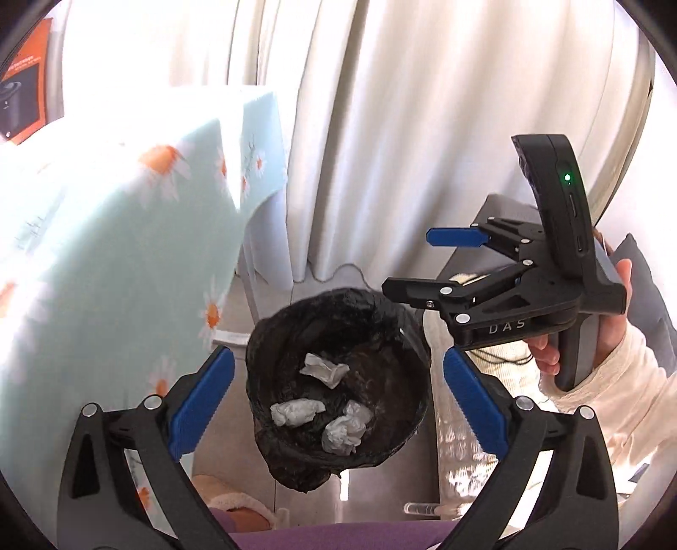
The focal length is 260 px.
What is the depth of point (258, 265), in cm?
54.4
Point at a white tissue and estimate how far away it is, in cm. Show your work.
Position in the image: (330, 373)
Endpoints: (304, 363), (342, 378)
Span in pixels = √((342 - 304)² + (378 - 363)²) = 41 px
Actual span ≈ 7.0 cm
Depth = focal length × actual span / span in pixels = 260 × 7.0 / 41 = 44.4 cm
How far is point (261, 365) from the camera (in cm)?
33.2
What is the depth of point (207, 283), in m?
0.20
